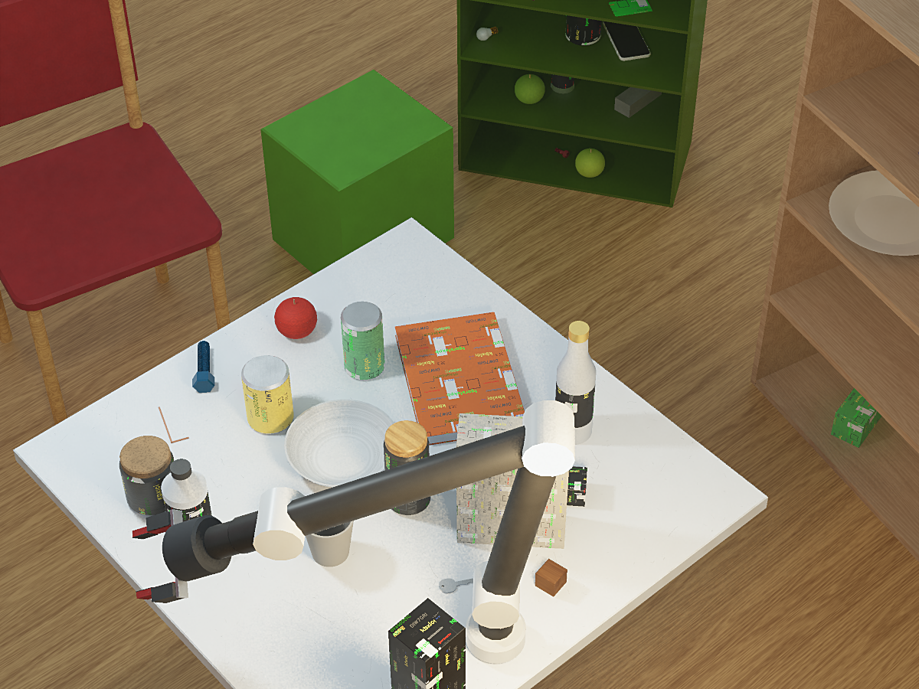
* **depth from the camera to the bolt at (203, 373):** 2.9 m
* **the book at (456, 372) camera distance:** 2.9 m
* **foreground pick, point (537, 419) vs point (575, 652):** Point (537, 419)
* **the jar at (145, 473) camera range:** 2.7 m
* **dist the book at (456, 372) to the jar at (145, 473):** 0.5 m
